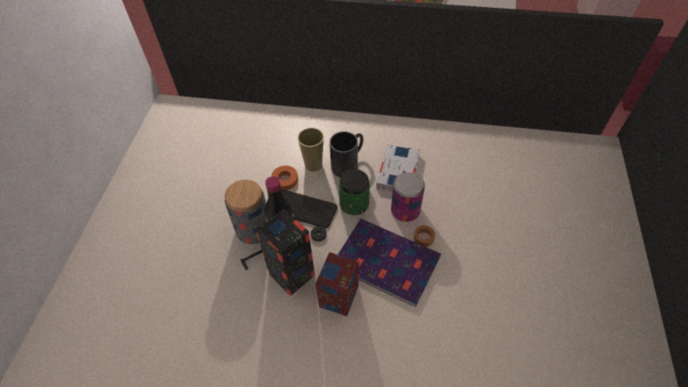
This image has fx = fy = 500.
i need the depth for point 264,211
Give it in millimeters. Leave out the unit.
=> 1130
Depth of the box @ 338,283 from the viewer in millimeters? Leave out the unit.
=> 1000
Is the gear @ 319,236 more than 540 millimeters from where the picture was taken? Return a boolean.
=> true
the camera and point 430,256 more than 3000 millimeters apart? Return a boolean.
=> false
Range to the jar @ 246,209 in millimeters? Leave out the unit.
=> 1080
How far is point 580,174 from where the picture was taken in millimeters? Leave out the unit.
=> 1302
